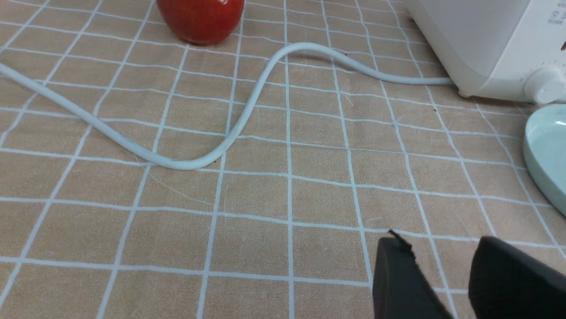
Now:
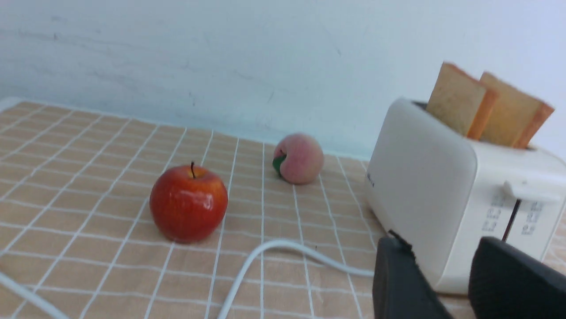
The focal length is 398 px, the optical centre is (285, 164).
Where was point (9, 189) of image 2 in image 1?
out of view
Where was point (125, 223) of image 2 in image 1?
[133, 24]
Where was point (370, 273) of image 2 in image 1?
[405, 79]
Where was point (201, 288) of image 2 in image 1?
[222, 88]
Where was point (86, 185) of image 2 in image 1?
out of view
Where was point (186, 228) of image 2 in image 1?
[200, 26]
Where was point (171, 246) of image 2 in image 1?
[186, 48]
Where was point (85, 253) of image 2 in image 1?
[92, 51]
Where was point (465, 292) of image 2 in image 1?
[510, 97]
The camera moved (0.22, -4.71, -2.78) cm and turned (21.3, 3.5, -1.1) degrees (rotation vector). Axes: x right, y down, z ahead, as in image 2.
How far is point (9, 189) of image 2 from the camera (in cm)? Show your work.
In image 1: out of view, so can't triangulate
Depth by eye ~ 37.6 cm
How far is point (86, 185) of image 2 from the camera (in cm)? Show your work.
In image 1: out of view, so can't triangulate
Depth by eye ~ 42.1 cm
